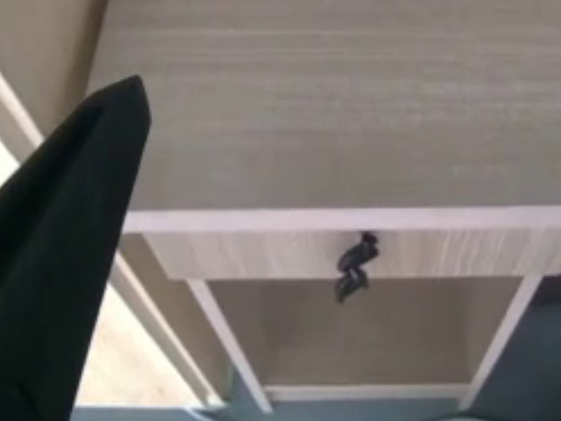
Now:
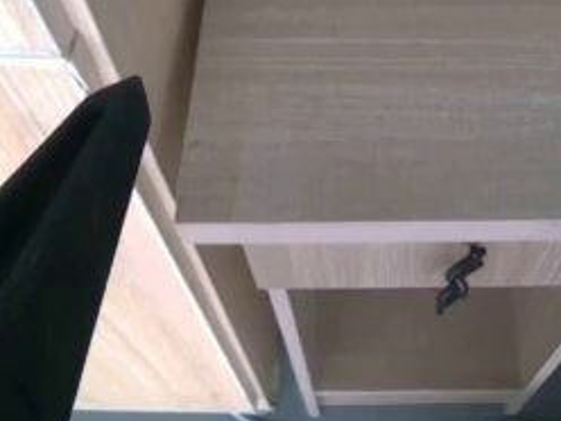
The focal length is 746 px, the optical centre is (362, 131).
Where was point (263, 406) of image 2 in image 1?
[215, 401]
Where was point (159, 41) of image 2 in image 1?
[56, 33]
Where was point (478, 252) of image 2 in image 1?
[370, 240]
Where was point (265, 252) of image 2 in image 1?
[167, 241]
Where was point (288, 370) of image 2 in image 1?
[232, 364]
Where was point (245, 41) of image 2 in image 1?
[146, 33]
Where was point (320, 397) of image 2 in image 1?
[269, 392]
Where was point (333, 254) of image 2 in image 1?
[234, 244]
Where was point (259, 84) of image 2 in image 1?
[156, 75]
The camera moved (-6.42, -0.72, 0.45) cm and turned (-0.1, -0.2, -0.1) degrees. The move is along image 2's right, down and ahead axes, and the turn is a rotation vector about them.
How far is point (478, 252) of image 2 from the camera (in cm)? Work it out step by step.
Match in image 1: (370, 240)
Lens distortion: small
With the camera's turn undone = (370, 240) rotated by (0.1, 0.2, 0.1) degrees = (372, 239)
Disparity in x = 372 − 478 = -106 px
Pixels from centre = 372 − 362 = 10 px
Depth = (focal length × move right − pixels from centre × move ahead) ÷ disparity = (746 × (-6.42) − 10 × 0.45) ÷ (-106) = (-4789.32 − 4.5) ÷ (-106) = -4793.82 ÷ (-106) = 45.2 cm
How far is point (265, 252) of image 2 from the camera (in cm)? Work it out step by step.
Match in image 1: (167, 241)
Lens distortion: small
With the camera's turn undone = (167, 241) rotated by (0.1, 0.2, 0.1) degrees = (170, 239)
Disparity in x = 170 − 265 = -95 px
Pixels from centre = 170 − 362 = -192 px
Depth = (focal length × move right − pixels from centre × move ahead) ÷ disparity = (746 × (-6.42) − (-192) × 0.45) ÷ (-95) = (-4789.32 − (-86.4)) ÷ (-95) = -4702.92 ÷ (-95) = 49.5 cm
